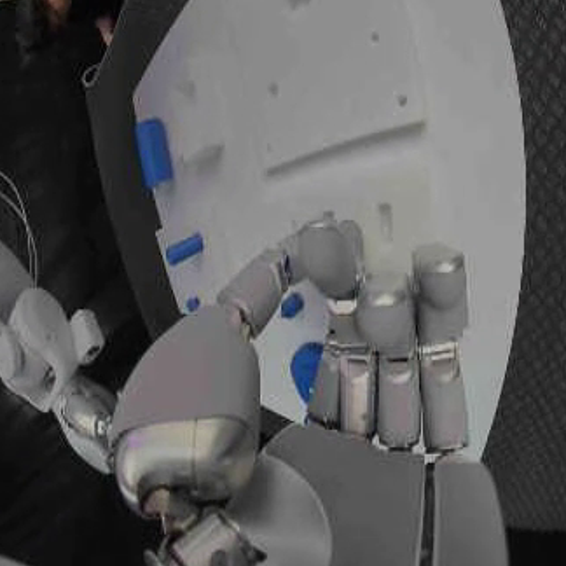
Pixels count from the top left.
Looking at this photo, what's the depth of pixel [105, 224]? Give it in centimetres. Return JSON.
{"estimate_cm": 55.9}
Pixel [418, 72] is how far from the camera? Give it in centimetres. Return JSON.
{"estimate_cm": 8.8}
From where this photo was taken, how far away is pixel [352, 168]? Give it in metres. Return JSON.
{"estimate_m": 0.135}
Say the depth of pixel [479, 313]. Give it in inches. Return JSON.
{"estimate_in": 4.4}
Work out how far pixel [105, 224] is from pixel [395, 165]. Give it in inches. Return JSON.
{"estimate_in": 28.0}
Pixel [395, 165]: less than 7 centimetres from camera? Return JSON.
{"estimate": false}
